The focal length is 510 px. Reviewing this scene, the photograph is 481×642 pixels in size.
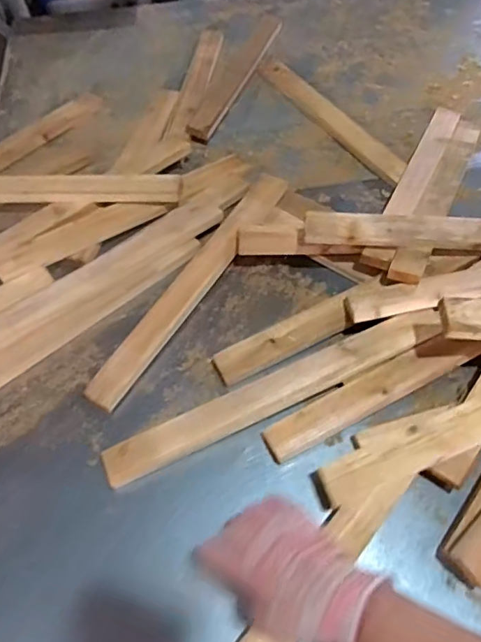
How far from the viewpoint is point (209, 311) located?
0.84 metres

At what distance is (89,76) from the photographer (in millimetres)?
1279

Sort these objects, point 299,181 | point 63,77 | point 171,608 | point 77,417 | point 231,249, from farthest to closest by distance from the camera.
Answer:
point 63,77
point 299,181
point 231,249
point 77,417
point 171,608

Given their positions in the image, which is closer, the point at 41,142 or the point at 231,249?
the point at 231,249

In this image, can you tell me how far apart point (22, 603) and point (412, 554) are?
476 mm

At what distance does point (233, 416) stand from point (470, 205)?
0.61 metres

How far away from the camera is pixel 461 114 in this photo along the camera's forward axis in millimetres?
1131

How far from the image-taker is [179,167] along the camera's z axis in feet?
3.44

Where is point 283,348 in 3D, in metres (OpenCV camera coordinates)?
(0.066, 0.042, 0.766)

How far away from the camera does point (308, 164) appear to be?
1.02 metres

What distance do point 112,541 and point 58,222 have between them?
0.55 metres

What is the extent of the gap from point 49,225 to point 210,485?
0.54 metres

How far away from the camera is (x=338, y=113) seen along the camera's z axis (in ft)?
3.66

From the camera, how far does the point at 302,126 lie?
1.10m

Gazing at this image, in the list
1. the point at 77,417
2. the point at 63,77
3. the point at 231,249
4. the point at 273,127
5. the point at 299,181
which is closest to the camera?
the point at 77,417

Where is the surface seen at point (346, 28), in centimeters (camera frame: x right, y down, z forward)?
(28.1, -76.5, 137.1)

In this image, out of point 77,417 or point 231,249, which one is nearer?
point 77,417

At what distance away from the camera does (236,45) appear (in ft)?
4.34

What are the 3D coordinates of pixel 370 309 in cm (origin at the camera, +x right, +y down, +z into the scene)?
(19.3, -1.7, 74.8)

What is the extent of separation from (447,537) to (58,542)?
19.13 inches

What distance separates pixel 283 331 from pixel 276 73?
2.469ft

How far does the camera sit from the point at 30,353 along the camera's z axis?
31.20 inches

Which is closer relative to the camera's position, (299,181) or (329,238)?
(329,238)
